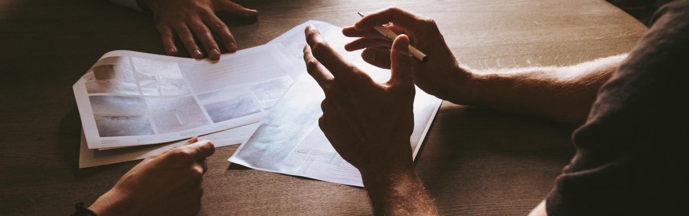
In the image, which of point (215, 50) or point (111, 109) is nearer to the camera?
point (111, 109)

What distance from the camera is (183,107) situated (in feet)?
2.72

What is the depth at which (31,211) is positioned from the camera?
2.04 feet

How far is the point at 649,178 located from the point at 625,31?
783 millimetres

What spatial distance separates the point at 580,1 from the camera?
1177 millimetres

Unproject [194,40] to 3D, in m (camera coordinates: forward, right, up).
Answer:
(1.06, -0.37, 0.17)

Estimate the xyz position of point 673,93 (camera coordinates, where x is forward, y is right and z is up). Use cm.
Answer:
(38, 29, 1)

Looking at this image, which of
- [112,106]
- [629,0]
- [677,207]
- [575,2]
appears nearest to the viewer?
[677,207]

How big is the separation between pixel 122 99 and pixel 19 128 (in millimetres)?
178

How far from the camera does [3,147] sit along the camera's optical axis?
2.42ft

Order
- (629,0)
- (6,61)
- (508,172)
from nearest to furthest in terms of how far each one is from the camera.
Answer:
(508,172), (6,61), (629,0)

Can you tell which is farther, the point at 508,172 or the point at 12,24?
the point at 12,24

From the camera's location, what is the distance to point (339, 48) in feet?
3.32

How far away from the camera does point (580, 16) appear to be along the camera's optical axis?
1104mm

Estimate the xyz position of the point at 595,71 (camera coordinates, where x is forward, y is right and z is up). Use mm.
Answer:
(770, 450, 66)

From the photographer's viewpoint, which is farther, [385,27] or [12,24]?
[12,24]

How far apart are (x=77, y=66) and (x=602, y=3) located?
1.32 m

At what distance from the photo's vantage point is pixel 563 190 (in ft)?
1.41

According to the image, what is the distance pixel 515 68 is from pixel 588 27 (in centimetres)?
30

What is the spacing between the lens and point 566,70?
0.82 metres

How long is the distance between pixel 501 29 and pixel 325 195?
0.67 meters

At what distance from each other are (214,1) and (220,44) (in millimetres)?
177

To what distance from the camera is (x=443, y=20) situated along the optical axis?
1.11 meters
